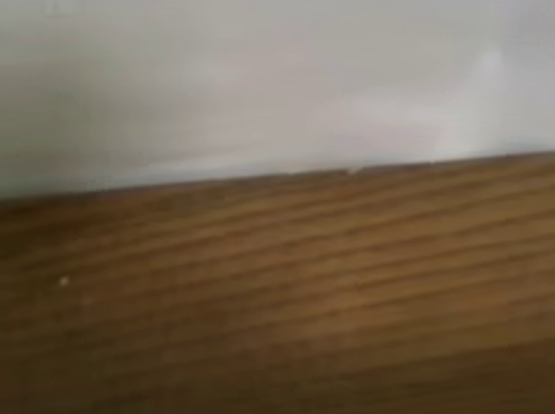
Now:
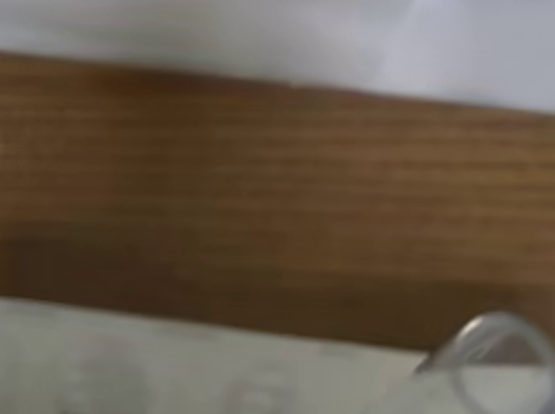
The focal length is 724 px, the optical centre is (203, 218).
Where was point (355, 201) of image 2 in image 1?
[450, 275]
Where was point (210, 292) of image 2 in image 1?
[344, 403]
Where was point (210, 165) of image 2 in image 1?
[301, 270]
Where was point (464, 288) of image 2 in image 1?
out of view
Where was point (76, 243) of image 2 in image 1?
[195, 382]
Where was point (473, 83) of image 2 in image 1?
[524, 135]
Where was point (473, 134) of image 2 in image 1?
[535, 184]
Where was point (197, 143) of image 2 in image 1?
[280, 250]
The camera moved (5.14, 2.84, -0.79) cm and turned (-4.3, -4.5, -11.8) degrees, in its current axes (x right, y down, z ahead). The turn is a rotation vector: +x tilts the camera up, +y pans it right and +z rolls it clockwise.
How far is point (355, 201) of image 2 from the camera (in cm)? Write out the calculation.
In image 1: (450, 275)
Lens distortion: small
With the camera's turn undone = (450, 275) rotated by (4.3, 4.5, 11.8) degrees = (501, 278)
Disparity in x = 501 − 355 = 146 px
Pixels from centre = 501 − 203 = 298 px
Depth = (focal length × move right − pixels from centre × move ahead) ÷ disparity = (724 × 5.14 − 298 × (-0.79)) ÷ 146 = (3721.36 − (-235.42)) ÷ 146 = 3956.78 ÷ 146 = 27.1 cm
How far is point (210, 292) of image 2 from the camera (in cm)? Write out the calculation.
In image 1: (344, 403)
Lens distortion: small
With the camera's turn undone = (344, 403) rotated by (4.3, 4.5, 11.8) degrees = (365, 380)
Disparity in x = 365 − 210 = 155 px
Pixels from centre = 365 − 203 = 162 px
Depth = (focal length × move right − pixels from centre × move ahead) ÷ disparity = (724 × 5.14 − 162 × (-0.79)) ÷ 155 = (3721.36 − (-127.98)) ÷ 155 = 3849.34 ÷ 155 = 24.8 cm
